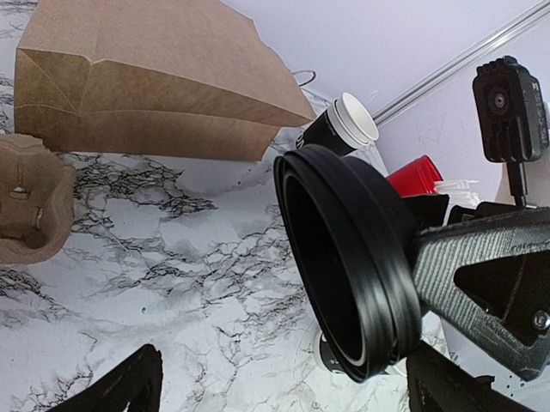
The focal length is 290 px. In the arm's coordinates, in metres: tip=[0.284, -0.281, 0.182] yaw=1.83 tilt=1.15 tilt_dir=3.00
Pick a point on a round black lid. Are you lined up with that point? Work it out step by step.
Round black lid: pixel (345, 258)
Spot straight below the gripper: (282, 362)
Offset right in the picture ≈ -0.017 m, ignoring height (the point only appears right of the landing spot because of the viewpoint)
Offset up in the picture ≈ 0.021 m
Picture right, in the arm's axes = (cos(yaw), sin(yaw)) = (cos(1.83), sin(1.83)) = (-0.256, 0.967)
Picture up, in the arm's axes = (-sin(yaw), cos(yaw)) = (-0.967, -0.256)
Move = offset right × picture right + offset up × picture up = -0.017 × (-0.256, 0.967) + 0.021 × (-0.967, -0.256) = (-0.016, -0.022) m
New position = tip + move = (0.284, -0.281) + (-0.016, -0.022) = (0.268, -0.303) m
Distance to move = √((-0.016)² + (-0.022)²) = 0.027 m
Lined up (within 0.02 m)? 0.027 ≥ 0.02, so no
